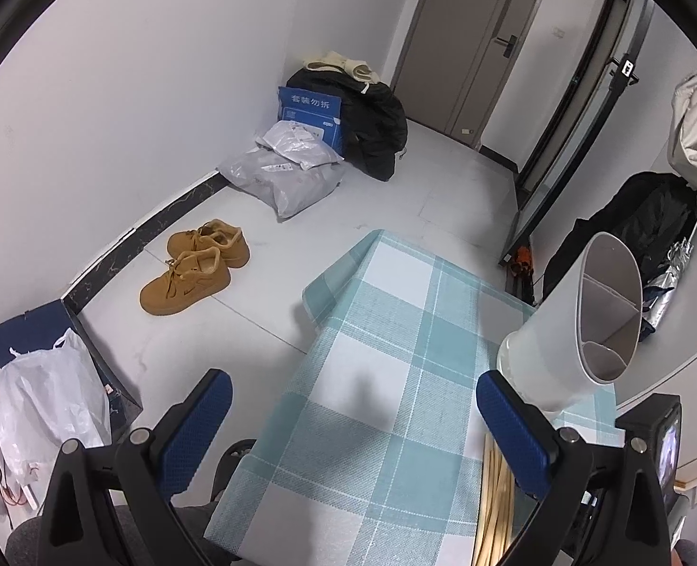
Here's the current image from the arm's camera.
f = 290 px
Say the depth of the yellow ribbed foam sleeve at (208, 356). This image doesn't seem to have a yellow ribbed foam sleeve in it.
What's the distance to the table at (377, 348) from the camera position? The image puts the table at (377, 348) at a depth of 26.5 cm.
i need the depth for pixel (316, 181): Relative to the camera, pixel (316, 181) sits at a depth of 101.8 cm.
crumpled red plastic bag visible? no
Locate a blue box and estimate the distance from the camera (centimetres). (314, 111), 105.2 cm
